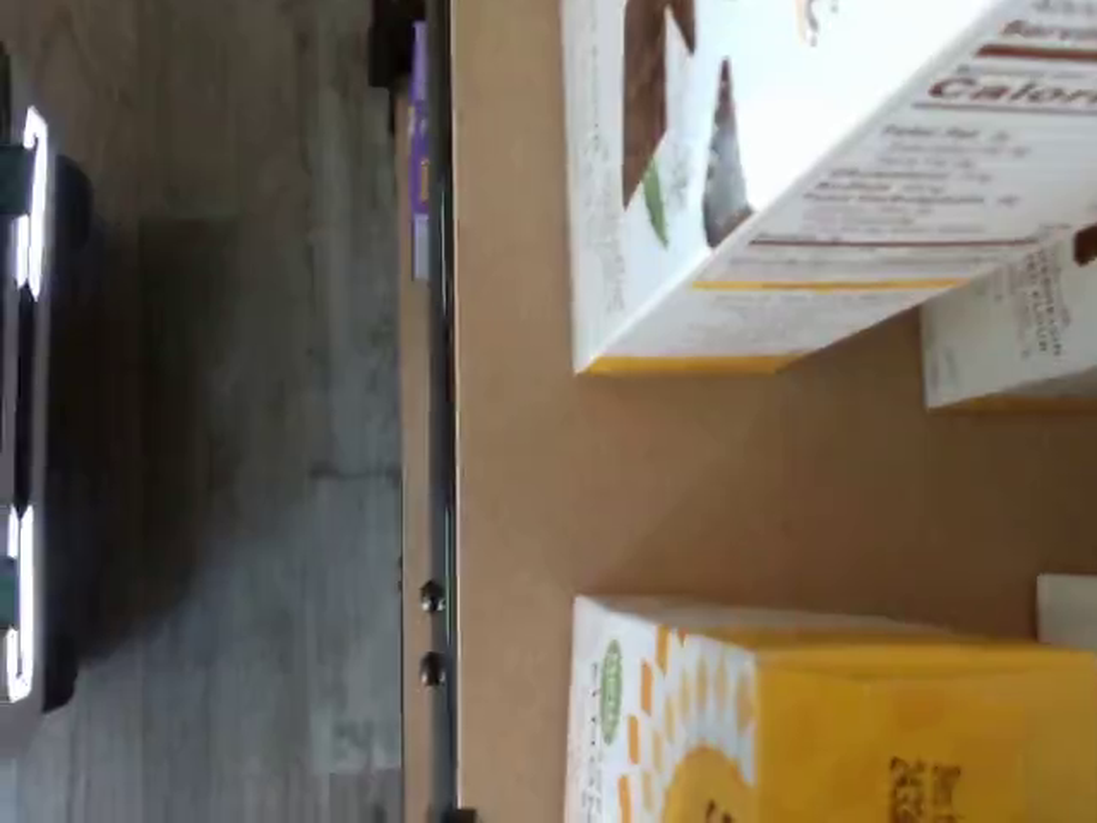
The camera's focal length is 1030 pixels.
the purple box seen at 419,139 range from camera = 726 millimeters.
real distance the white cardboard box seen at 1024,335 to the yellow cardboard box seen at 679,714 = 131 millimeters.
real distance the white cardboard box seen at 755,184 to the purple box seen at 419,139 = 633 millimeters.
